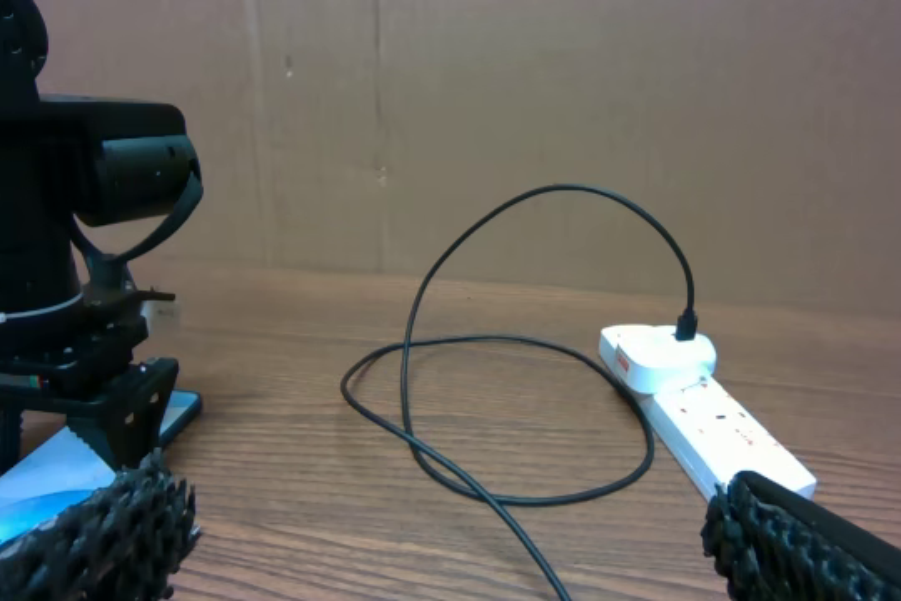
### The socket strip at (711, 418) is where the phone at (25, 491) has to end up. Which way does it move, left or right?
right

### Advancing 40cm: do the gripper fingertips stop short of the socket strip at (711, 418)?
nope

